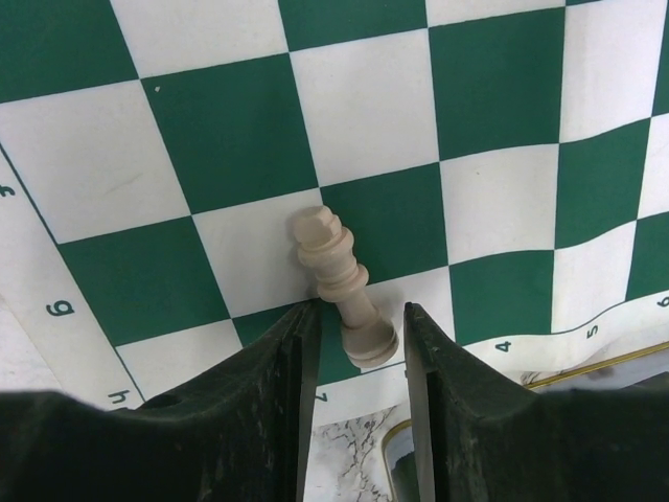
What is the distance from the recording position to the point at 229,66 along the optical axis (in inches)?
4.57

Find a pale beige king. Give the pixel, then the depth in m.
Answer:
(341, 274), 0.138 m

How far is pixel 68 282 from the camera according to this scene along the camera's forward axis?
0.450 ft

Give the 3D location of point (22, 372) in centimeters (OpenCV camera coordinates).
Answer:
(-9.7, 3.8, 15.0)

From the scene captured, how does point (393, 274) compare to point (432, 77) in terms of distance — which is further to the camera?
point (393, 274)

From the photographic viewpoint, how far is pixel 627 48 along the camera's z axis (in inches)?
4.94

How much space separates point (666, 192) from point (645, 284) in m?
0.039

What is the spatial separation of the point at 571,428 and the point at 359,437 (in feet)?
0.552

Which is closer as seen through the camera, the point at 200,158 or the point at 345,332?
the point at 200,158

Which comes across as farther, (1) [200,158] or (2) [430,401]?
(1) [200,158]

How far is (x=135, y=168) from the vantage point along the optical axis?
0.409 ft

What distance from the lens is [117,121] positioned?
4.68 inches

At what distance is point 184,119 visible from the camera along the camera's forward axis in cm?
12.1

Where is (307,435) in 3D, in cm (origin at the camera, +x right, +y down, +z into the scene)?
(-0.7, 5.0, 12.3)

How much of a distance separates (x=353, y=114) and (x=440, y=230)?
4.7cm

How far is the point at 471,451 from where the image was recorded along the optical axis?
4.8 cm

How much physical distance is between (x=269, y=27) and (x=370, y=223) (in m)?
0.060

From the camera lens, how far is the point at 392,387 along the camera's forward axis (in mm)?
173
